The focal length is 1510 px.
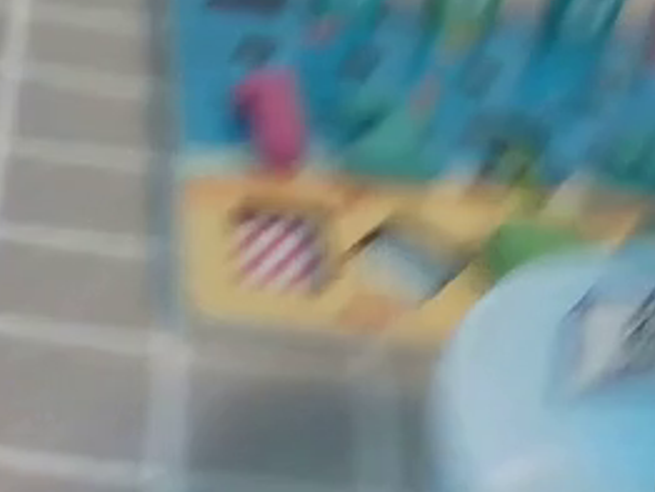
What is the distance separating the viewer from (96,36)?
17.13 inches

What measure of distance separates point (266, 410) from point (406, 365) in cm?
4.0

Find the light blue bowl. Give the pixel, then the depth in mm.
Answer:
(538, 450), 323 mm

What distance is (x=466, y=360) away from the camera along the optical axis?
289mm

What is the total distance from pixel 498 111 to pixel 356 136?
0.050 m

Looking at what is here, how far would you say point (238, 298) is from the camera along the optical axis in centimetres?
34.5

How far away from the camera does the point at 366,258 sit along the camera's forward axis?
0.366 meters

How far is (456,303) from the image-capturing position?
0.363 meters

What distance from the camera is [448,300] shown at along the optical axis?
1.190 ft

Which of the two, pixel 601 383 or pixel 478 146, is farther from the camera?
pixel 478 146

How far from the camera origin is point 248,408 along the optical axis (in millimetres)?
328

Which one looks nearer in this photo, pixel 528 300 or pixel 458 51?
pixel 528 300

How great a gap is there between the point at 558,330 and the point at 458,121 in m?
0.119

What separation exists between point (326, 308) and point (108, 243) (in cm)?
5.5

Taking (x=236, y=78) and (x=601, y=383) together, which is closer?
(x=601, y=383)

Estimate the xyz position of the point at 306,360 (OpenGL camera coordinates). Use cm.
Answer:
(-0.5, -2.6, -34.6)

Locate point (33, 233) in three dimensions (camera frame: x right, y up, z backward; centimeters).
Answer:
(-7.0, 0.3, -35.5)

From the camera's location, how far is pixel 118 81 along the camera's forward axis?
41.8 cm
